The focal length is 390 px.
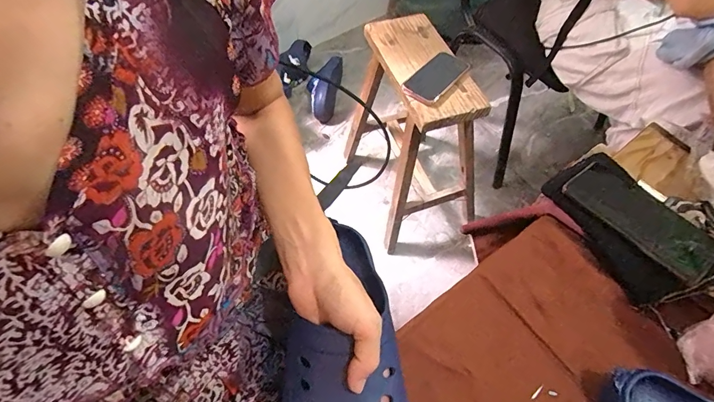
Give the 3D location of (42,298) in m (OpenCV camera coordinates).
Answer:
(-0.163, 0.051, 0.213)

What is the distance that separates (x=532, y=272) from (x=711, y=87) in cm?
42.7

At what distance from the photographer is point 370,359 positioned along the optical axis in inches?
11.64

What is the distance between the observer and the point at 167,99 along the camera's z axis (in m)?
0.21

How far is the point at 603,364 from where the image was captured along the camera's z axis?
39.2 cm

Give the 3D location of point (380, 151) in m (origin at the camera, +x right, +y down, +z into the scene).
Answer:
(0.089, -0.182, 1.422)

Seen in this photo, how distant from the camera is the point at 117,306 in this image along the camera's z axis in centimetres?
25.3

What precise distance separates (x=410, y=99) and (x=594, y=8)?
505 millimetres

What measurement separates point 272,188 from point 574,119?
4.900 feet

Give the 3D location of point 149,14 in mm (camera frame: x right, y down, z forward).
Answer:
(-101, -92, 196)

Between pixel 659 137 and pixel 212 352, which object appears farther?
pixel 659 137

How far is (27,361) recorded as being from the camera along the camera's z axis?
230 millimetres

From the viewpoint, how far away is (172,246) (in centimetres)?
24.4

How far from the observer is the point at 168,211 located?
0.23 meters

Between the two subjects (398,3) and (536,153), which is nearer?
(536,153)

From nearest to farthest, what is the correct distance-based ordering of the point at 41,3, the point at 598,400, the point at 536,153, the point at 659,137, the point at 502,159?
the point at 41,3 < the point at 598,400 < the point at 659,137 < the point at 502,159 < the point at 536,153

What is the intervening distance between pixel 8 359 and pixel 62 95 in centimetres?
15.0

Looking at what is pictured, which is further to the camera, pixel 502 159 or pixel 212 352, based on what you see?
pixel 502 159

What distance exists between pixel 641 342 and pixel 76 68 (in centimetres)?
53.0

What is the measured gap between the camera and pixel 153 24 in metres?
0.20

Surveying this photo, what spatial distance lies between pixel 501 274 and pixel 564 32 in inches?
29.45

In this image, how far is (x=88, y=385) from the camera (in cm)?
27.4

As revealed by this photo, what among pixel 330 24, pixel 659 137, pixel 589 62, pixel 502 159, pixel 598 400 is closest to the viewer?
pixel 598 400
